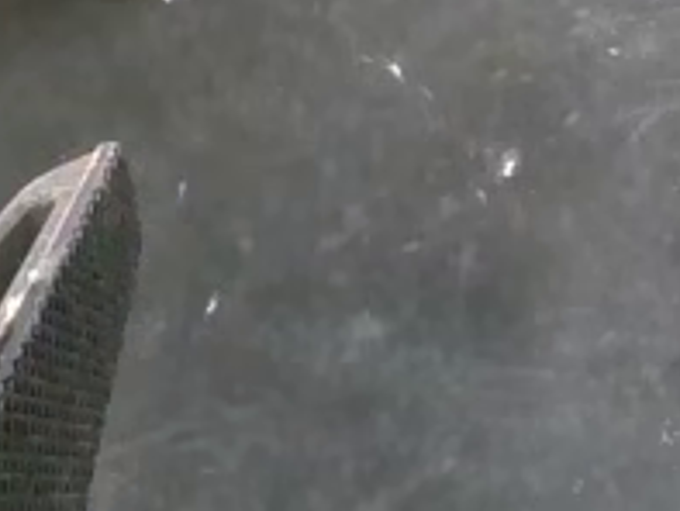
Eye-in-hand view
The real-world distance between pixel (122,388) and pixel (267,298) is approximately 35 mm.
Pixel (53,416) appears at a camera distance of 102 mm.
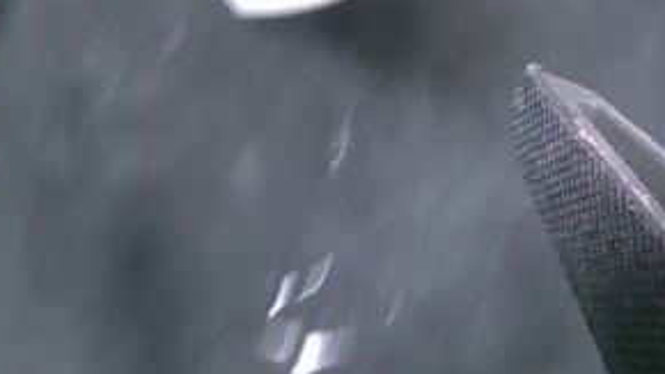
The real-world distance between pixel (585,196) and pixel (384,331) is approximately 117 mm.
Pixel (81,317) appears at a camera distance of 185 mm.
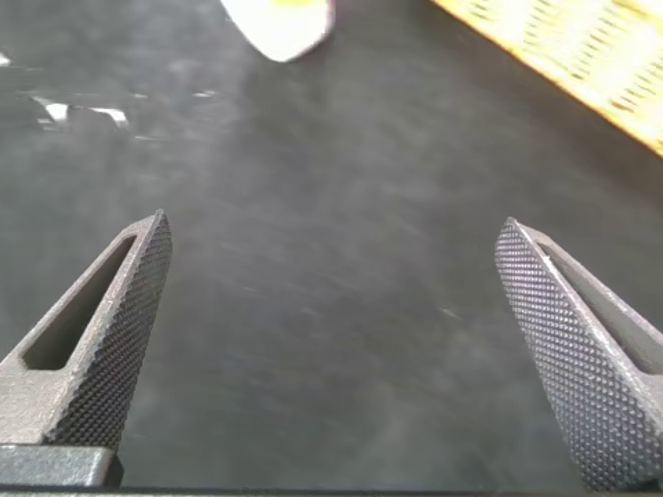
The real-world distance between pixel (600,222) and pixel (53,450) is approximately 242 mm.
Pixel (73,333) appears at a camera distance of 89 mm.
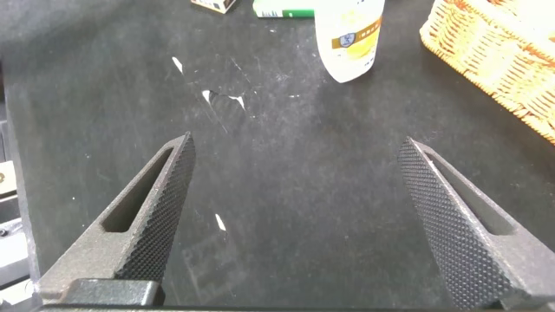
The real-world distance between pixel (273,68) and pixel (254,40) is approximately 53 mm.
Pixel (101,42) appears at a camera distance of 391 mm.
